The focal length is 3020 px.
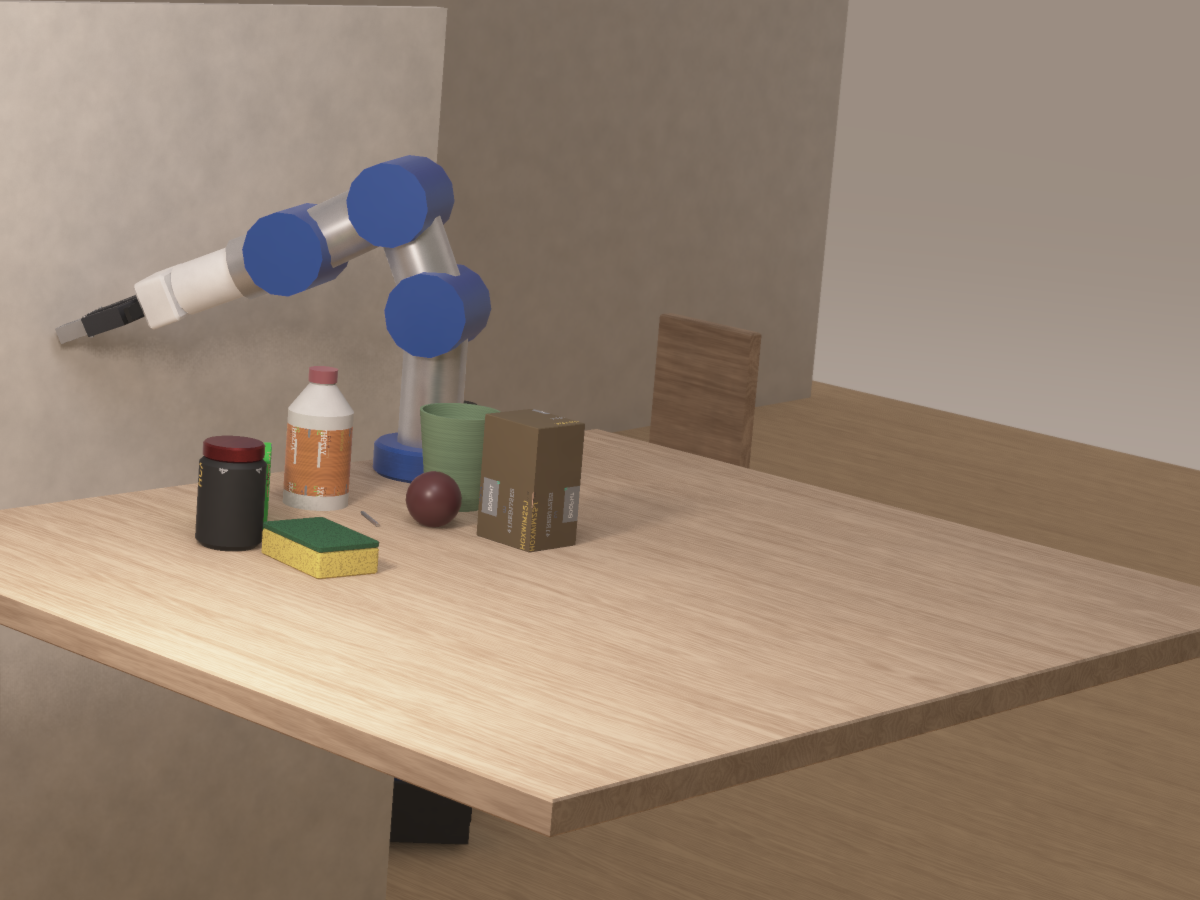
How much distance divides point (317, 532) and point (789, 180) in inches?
203.08

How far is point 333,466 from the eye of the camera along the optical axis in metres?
3.087

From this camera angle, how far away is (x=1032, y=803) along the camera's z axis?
15.866ft

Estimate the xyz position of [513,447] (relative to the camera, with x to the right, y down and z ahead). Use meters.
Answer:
(-0.086, -0.002, 2.990)

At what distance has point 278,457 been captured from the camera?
144.96 inches

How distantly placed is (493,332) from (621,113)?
657 millimetres

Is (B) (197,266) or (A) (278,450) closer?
(B) (197,266)

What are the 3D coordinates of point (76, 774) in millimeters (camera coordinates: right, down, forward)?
(-615, 381, 3544)

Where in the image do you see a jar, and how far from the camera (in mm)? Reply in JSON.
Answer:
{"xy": [231, 493], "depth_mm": 2879}

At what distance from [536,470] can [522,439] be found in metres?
0.035

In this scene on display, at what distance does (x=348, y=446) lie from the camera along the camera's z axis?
121.98 inches

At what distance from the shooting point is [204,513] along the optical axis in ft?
9.487

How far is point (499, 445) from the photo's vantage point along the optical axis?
300.4 centimetres

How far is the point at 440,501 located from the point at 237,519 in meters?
0.237

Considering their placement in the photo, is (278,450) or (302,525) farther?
(278,450)

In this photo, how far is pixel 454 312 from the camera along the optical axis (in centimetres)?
321.1

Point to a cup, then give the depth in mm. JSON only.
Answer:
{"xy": [455, 445], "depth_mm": 3113}

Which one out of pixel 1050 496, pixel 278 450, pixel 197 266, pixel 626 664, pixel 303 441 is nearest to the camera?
pixel 626 664

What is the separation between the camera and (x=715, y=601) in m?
2.859
